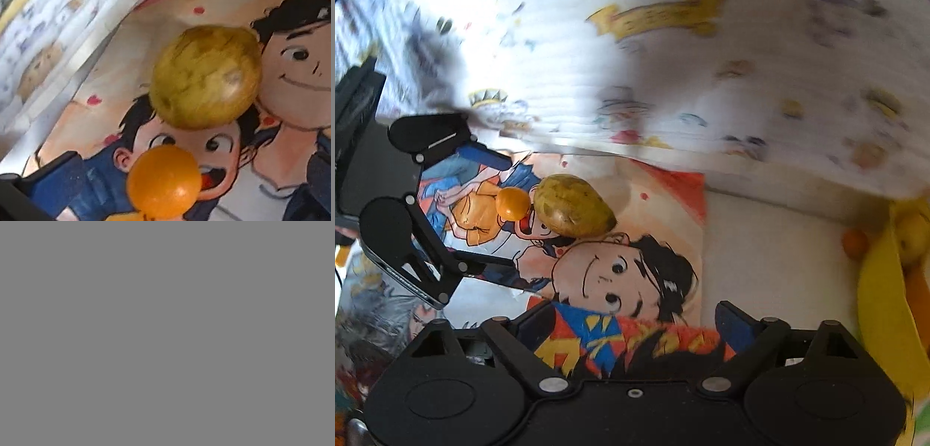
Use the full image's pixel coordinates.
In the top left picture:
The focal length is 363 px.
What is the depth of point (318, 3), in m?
0.258
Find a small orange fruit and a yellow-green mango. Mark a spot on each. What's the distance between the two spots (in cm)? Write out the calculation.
Small orange fruit: pixel (164, 181), depth ~ 15.1 cm
Yellow-green mango: pixel (207, 78), depth ~ 16.3 cm
Gap in the image plane ~ 4.8 cm
Depth gap = 16.3 - 15.1 = 1.2 cm
Straight-line distance = sqrt(gap in the image plane**2 + depth gap**2) = sqrt(4.8**2 + 1.2**2) = 4.9 cm
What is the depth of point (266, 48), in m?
0.235
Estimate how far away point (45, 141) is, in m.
0.193
